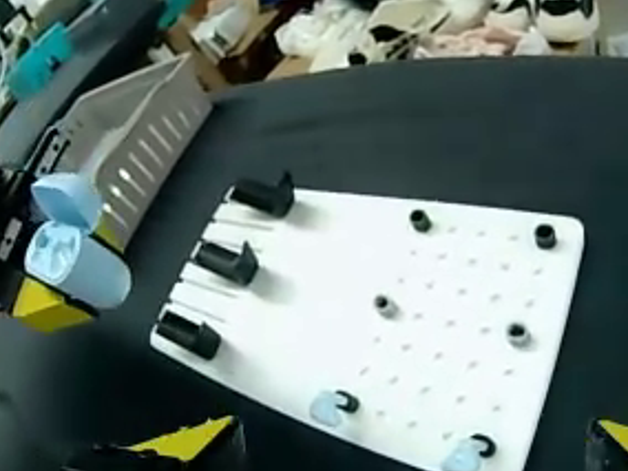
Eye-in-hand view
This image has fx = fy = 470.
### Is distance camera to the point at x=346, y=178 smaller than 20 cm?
No.

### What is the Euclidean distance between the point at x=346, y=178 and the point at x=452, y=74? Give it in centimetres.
13.5 cm.

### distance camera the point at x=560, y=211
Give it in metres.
0.255 m.

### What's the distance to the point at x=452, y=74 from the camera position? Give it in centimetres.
38.0 cm.

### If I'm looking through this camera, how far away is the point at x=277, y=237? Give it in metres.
0.354 m.

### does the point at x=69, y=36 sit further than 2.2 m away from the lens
No.

